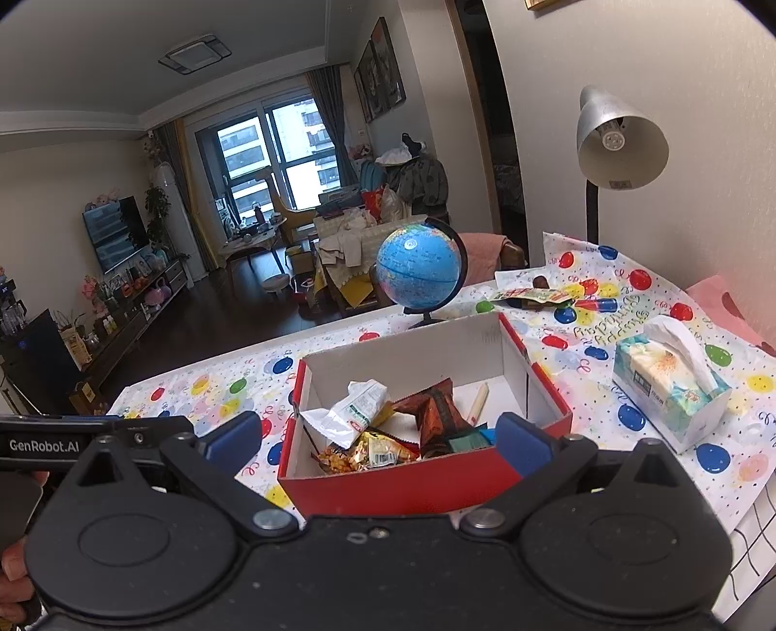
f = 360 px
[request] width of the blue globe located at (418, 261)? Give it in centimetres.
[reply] About 13.1cm.
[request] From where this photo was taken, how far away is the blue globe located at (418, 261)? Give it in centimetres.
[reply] About 52.4cm.
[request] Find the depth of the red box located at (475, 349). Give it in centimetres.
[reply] About 48.9cm.
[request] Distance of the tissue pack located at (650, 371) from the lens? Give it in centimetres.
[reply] About 33.6cm.
